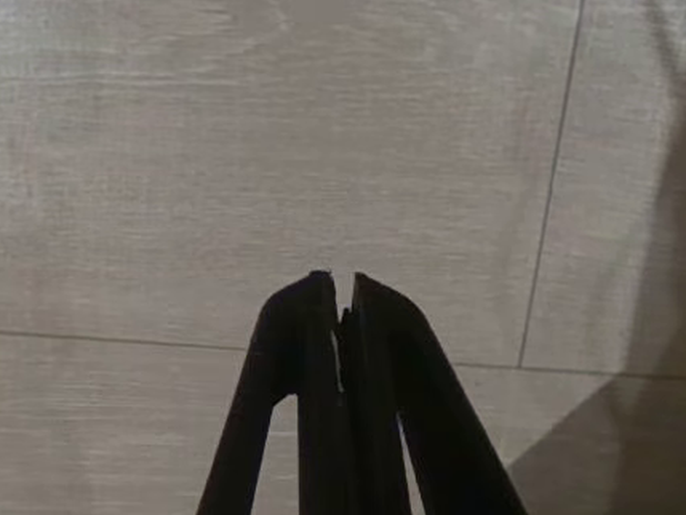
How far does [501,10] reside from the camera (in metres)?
0.42

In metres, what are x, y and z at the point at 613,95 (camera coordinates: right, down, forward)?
(0.107, -0.064, 0.437)

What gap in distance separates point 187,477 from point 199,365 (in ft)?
0.19

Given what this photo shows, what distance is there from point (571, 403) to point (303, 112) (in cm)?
17.9

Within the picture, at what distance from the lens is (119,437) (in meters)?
0.47

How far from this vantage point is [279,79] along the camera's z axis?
1.400ft

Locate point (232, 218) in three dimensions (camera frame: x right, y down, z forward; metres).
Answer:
(-0.047, -0.016, 0.443)

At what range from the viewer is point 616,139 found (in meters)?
0.44

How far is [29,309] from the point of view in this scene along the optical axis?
449mm

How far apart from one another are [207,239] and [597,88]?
0.17m

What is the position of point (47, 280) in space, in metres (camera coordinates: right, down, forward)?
(-0.129, 0.010, 0.446)

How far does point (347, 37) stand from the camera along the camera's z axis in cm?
42.4

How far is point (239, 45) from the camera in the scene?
42.2 centimetres

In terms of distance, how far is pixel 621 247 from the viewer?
0.46 metres

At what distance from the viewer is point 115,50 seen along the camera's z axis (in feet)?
1.38

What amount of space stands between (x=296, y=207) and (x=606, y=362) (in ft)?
0.51
